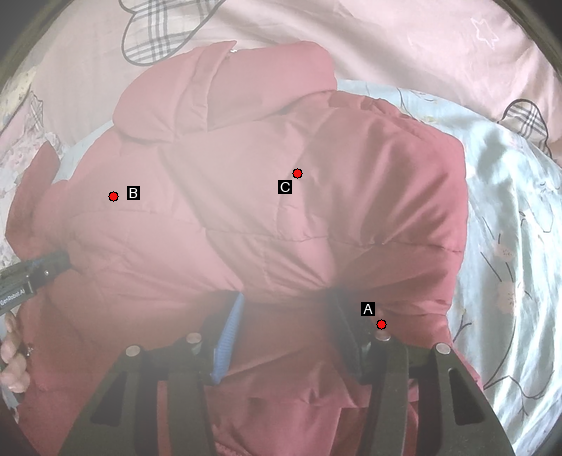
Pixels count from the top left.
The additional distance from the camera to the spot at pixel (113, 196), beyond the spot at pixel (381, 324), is 2 cm.
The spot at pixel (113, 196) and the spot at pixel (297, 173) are 12 cm apart.
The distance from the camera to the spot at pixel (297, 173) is 10 cm.
